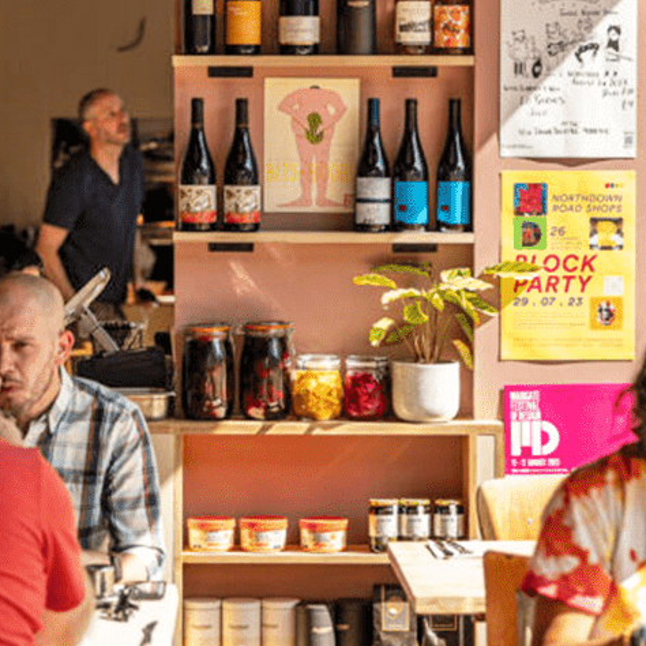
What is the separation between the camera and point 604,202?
4878 millimetres

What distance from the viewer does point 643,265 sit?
4898 mm

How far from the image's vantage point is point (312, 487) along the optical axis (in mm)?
4990

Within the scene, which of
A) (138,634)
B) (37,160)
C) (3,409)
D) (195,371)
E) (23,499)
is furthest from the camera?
(37,160)

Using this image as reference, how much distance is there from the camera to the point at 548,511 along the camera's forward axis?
2.90 metres

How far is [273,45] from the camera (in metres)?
4.92

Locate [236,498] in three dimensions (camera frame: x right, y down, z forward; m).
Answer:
(-0.24, 0.48, 4.99)

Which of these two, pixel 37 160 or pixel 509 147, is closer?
pixel 509 147

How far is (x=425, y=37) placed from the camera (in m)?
4.78

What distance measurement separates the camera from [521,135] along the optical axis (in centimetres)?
484

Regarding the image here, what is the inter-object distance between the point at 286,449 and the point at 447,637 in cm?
67

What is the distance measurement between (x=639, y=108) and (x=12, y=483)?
105 inches

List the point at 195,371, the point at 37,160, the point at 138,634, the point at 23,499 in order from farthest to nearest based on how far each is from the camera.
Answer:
the point at 37,160, the point at 195,371, the point at 138,634, the point at 23,499

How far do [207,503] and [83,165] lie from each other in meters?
2.06

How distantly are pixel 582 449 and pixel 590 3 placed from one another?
121 centimetres

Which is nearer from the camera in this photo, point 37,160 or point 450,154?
point 450,154

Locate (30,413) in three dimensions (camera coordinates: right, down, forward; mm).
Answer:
(-619, 192, 3810)

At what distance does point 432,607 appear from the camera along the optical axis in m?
3.64

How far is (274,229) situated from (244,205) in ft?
0.49

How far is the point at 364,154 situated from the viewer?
15.9 feet

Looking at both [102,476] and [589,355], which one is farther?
[589,355]

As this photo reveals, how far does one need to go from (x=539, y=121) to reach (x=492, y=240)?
34cm

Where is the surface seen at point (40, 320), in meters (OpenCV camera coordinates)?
(-0.59, 0.00, 3.72)
